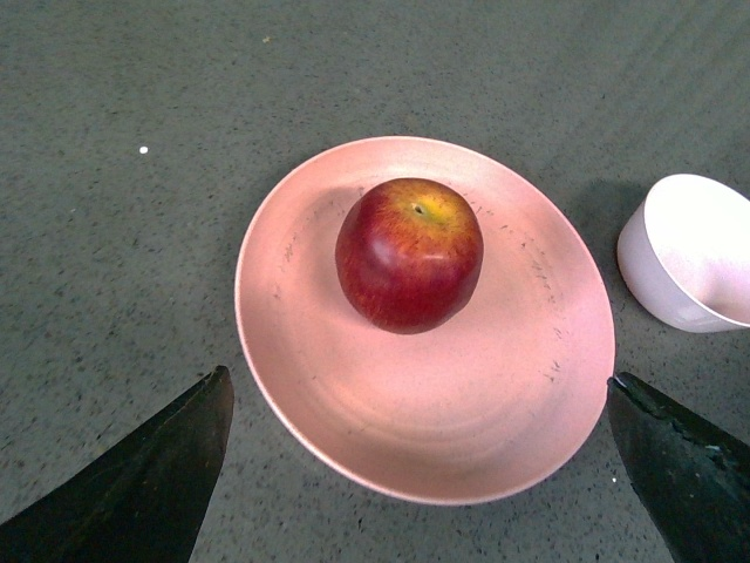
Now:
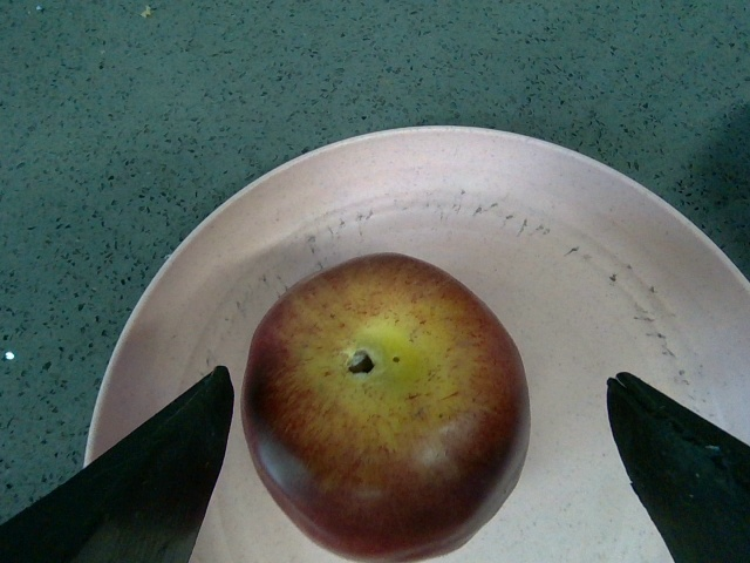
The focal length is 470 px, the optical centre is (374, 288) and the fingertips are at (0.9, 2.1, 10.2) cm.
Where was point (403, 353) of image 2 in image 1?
[437, 209]
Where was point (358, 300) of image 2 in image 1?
[418, 187]
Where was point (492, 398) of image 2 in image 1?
[472, 232]
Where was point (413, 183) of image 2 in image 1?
[423, 171]
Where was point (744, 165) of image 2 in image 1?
[598, 210]
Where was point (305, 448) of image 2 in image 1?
[395, 233]
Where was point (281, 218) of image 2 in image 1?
[348, 171]
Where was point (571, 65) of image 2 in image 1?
[515, 135]
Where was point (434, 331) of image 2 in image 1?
[450, 205]
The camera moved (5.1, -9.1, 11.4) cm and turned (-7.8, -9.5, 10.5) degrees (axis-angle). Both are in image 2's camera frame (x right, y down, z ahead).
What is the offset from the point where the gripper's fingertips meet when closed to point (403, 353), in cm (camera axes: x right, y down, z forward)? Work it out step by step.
Match in image 1: (437, 209)
Lens distortion: small
With the camera's turn undone = (437, 209) rotated by (7.8, 9.5, -10.5) degrees = (499, 119)
Disparity in y = 119 - 353 = -234 px
Pixels from centre = 119 - 288 = -169 px
Depth = (focal length * move down - pixels from centre * move ahead) / disparity = (470 * (-9.1) - (-169) * 11.4) / (-234) = (-4277 - (-1926.6)) / (-234) = -2350.4 / (-234) = 10.0 cm
Right of the camera = (x - centre x) * depth / focal length = (403 - 374) * 10.0 / 470 = 0.6 cm
Down from the camera = (y - centre y) * depth / focal length = (353 - 288) * 10.0 / 470 = 1.4 cm
From the fingertips = (right, down, depth) - fingertips = (0.6, 1.4, 10.0) - (0.9, 2.1, 10.2) = (-0.3, -0.7, -0.2) cm
Would the fingertips close on that exact spot? yes
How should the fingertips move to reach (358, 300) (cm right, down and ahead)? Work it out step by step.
Match in image 1: (418, 187)
Lens distortion: small
With the camera's turn undone = (418, 187) rotated by (7.8, 9.5, -10.5) degrees = (475, 100)
Disparity in y = 100 - 300 = -200 px
Pixels from centre = 100 - 288 = -188 px
Depth = (focal length * move down - pixels from centre * move ahead) / disparity = (470 * (-9.1) - (-188) * 11.4) / (-200) = (-4277 - (-2143.2)) / (-200) = -2133.8 / (-200) = 10.7 cm
Right of the camera = (x - centre x) * depth / focal length = (358 - 374) * 10.7 / 470 = -0.4 cm
Down from the camera = (y - centre y) * depth / focal length = (300 - 288) * 10.7 / 470 = 0.3 cm
From the fingertips = (right, down, depth) - fingertips = (-0.4, 0.3, 10.7) - (0.9, 2.1, 10.2) = (-1.3, -1.8, 0.5) cm
Would the fingertips close on that exact spot? maybe
